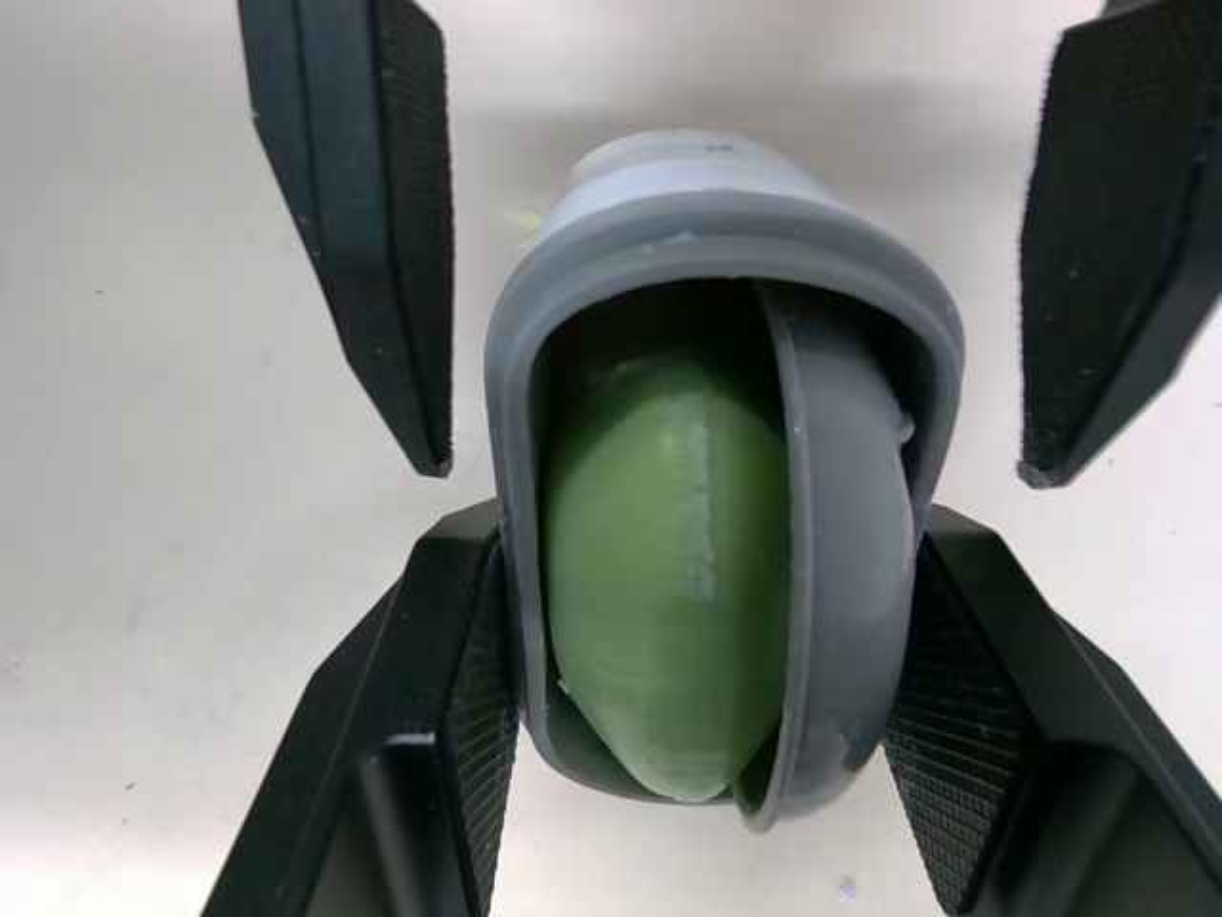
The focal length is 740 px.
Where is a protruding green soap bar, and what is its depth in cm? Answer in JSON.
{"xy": [671, 572], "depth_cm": 5.9}
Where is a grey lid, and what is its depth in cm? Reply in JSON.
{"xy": [841, 535], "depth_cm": 5.7}
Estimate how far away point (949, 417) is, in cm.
7.1
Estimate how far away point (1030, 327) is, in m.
0.075
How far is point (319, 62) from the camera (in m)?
0.065
